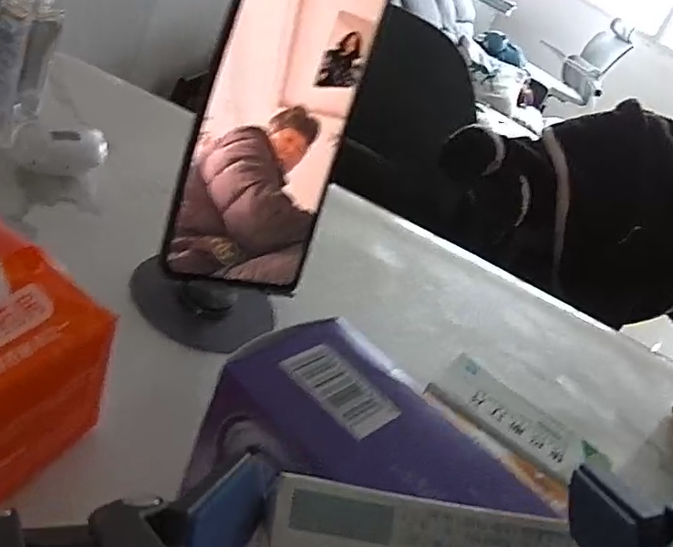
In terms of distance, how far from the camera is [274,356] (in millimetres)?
237

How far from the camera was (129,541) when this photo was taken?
0.09 meters

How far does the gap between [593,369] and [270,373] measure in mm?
363

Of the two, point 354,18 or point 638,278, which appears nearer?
point 354,18

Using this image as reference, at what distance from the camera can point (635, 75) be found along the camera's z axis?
437.7 centimetres

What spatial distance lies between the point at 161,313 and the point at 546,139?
0.86 m

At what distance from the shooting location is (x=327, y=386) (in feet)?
0.77

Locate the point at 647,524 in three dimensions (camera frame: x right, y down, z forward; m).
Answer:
(0.054, 0.044, 0.104)

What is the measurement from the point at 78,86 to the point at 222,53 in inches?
13.25

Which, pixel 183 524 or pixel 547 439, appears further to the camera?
pixel 547 439

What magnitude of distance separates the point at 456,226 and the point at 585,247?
21.2 centimetres

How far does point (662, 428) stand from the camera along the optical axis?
18.67 inches

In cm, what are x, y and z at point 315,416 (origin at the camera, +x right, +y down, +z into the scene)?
(-0.7, 4.7, 22.0)

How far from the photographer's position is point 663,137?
41.13 inches

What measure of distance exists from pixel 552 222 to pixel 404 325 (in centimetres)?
65.1

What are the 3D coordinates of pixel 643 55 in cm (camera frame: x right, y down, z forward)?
(213.5, -159.1, 430.3)

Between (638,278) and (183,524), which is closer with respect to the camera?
(183,524)

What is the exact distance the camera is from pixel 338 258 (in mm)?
495

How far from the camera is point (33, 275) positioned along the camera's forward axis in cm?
23.6

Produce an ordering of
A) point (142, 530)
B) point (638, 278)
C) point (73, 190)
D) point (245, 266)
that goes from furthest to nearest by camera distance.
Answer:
point (638, 278)
point (73, 190)
point (245, 266)
point (142, 530)

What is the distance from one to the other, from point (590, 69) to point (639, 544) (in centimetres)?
439.4

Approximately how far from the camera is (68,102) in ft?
1.75

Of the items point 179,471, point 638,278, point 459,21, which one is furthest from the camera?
point 459,21
